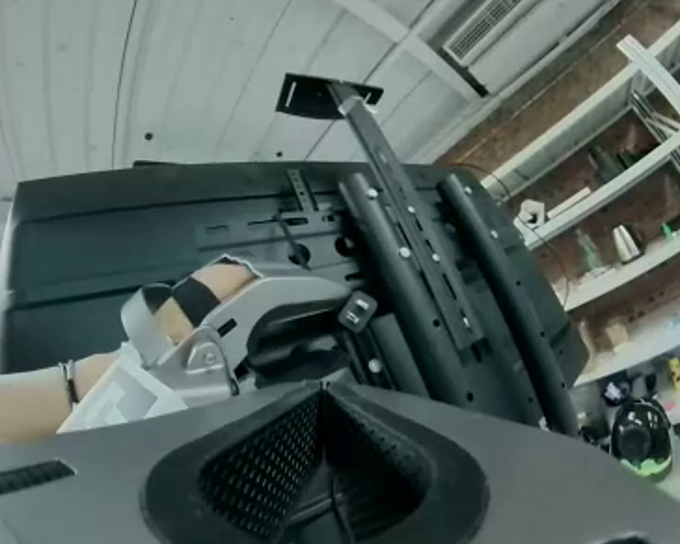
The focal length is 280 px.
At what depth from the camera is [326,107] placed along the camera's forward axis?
0.612m

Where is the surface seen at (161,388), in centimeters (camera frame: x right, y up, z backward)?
(-8.4, -5.7, -11.7)

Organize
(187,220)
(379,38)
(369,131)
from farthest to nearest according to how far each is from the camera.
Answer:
(379,38), (369,131), (187,220)

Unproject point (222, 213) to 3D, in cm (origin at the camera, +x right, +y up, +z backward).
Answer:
(-19.0, 9.3, -42.7)

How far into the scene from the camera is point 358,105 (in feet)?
1.705

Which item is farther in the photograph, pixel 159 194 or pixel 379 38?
pixel 379 38

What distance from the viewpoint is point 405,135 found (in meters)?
2.417

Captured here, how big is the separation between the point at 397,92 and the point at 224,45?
132.6cm

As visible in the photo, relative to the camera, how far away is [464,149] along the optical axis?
2284mm

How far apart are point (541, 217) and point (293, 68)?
173.9cm

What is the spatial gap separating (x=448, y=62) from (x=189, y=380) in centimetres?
224.4

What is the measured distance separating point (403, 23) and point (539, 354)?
1.959 m

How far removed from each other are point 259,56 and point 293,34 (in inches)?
9.09

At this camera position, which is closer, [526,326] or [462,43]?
[526,326]

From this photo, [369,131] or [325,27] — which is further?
[325,27]

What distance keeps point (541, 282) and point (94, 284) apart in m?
0.910

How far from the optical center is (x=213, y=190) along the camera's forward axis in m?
0.444

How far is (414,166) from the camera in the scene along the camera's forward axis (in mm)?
738

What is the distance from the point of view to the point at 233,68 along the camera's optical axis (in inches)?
51.34

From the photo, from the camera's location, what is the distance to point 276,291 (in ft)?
0.595

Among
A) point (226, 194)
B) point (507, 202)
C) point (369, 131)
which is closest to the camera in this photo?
point (226, 194)

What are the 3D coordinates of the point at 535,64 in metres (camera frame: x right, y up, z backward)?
(1.513, 1.532, -1.564)

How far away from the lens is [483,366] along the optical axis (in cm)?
42.7
